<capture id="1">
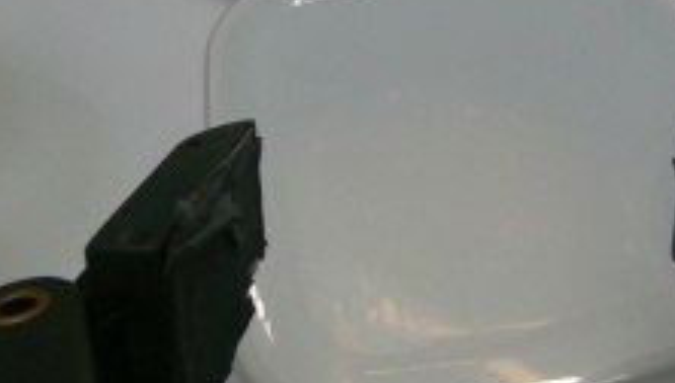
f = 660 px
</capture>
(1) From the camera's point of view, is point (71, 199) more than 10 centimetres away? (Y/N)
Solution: Y
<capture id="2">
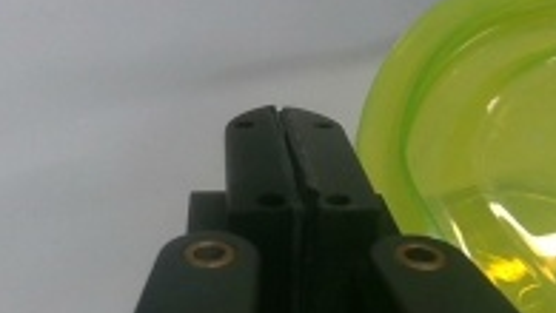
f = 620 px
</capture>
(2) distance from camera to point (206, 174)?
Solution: About 16.6 centimetres
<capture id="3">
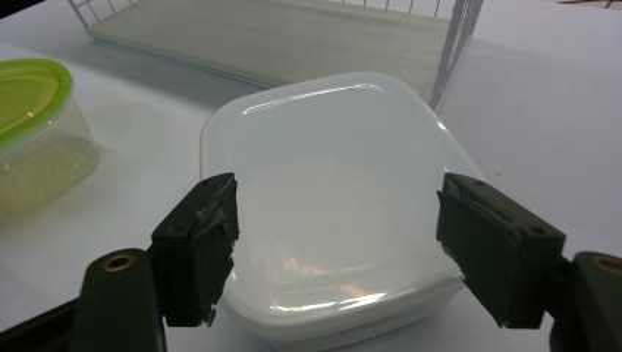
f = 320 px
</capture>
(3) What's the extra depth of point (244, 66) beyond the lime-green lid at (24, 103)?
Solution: About 8.4 centimetres
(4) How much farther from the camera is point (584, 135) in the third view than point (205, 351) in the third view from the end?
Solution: 14.4 centimetres
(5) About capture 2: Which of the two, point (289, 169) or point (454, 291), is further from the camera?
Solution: Point (289, 169)
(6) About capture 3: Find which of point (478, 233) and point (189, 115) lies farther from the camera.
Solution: Point (189, 115)
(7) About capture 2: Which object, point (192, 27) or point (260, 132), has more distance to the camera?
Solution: Point (192, 27)
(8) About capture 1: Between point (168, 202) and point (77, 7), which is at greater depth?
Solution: Point (77, 7)
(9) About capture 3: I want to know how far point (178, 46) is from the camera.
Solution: About 32.0 centimetres
